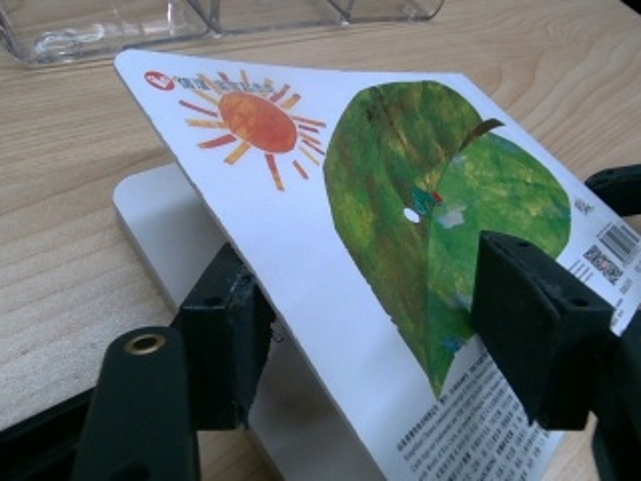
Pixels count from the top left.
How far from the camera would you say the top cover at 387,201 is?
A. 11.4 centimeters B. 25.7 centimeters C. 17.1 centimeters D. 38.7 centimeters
A
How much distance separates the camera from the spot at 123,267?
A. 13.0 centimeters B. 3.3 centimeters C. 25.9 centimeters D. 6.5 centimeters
A
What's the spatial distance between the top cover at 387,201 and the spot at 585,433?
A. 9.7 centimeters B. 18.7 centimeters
A
